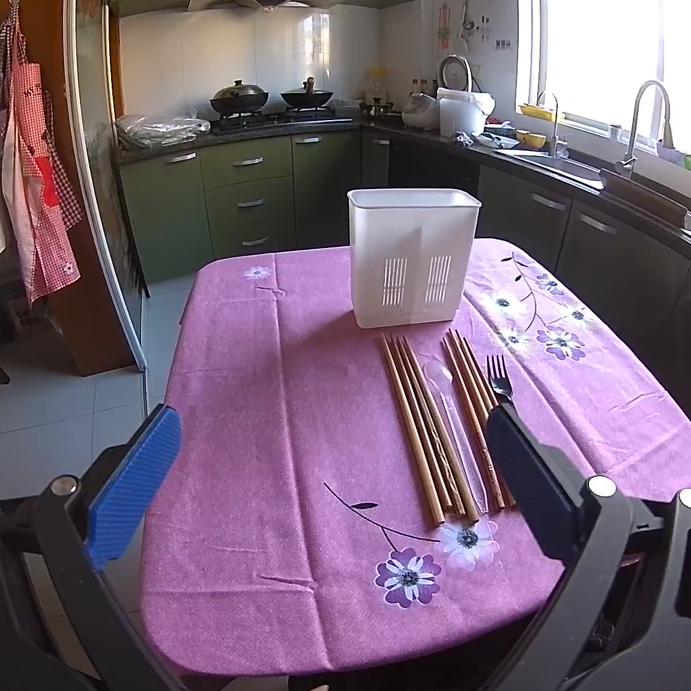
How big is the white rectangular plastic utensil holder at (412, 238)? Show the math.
Actual span ≈ 16.3 cm
Opposite edges: (413, 189), (418, 322)
Apparent span = √((418 − 413)² + (322 − 189)²) = 133 px
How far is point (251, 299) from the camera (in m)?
0.51
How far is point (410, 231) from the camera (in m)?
0.38
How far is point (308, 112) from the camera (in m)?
1.96
